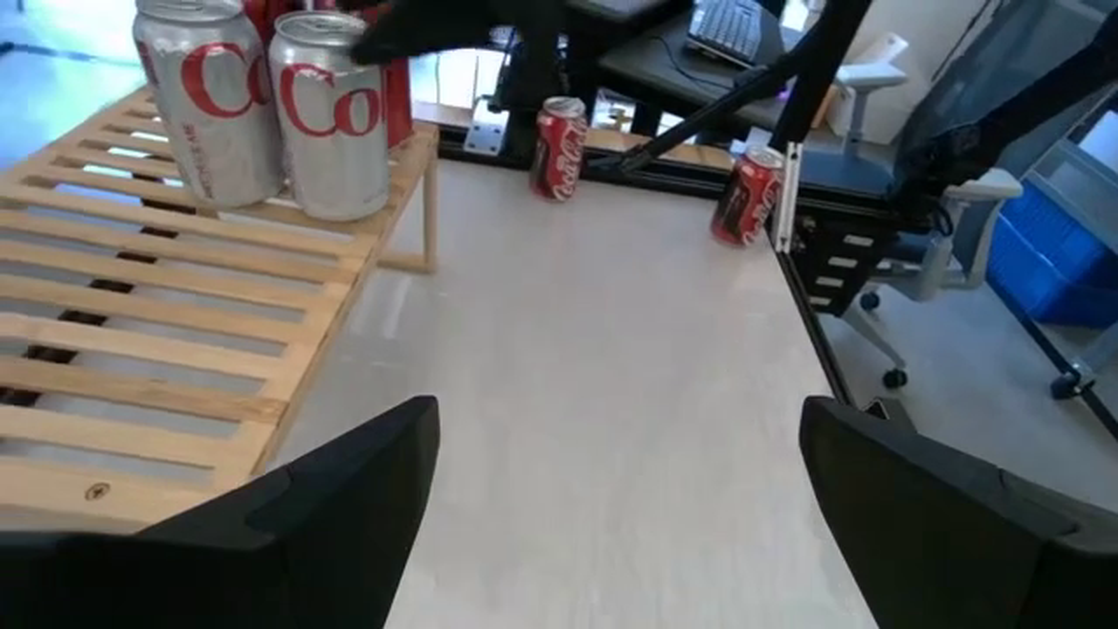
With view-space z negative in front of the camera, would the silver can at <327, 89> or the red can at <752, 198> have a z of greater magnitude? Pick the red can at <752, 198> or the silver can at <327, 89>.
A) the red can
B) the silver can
A

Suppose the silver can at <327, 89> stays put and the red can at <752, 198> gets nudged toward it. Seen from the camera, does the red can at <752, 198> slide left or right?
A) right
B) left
B

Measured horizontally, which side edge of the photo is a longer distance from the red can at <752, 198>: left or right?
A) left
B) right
A

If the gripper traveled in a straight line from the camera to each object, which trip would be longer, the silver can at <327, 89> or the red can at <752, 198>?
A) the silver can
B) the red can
B

